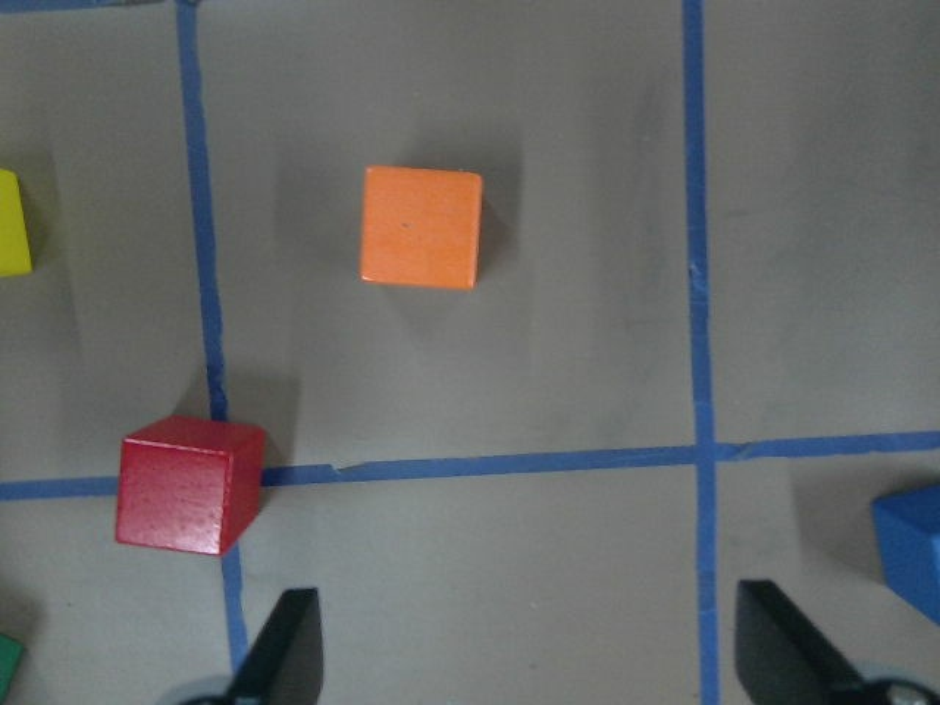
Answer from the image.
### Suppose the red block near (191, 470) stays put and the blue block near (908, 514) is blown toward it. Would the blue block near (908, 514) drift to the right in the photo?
No

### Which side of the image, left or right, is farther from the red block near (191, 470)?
Right

